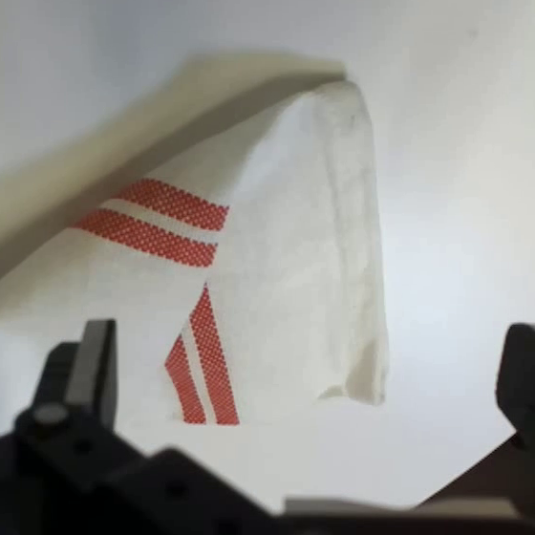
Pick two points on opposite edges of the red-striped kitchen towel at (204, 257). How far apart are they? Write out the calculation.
True size ≈ 14.1 cm
Edge pixels: (12, 270), (379, 247)
Size in pixels = √((379 - 12)² + (270 - 247)²) = 368 px
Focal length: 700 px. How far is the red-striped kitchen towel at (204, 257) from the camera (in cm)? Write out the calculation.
Depth = focal length × true size / size in pixels = 700 × 14.1 / 368 = 26.8 cm
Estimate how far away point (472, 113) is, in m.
0.250
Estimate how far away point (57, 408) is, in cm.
11.7
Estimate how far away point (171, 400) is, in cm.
30.9
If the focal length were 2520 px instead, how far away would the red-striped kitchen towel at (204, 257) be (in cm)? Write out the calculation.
Depth = focal length × true size / size in pixels = 2520 × 14.1 / 368 = 96.6 cm
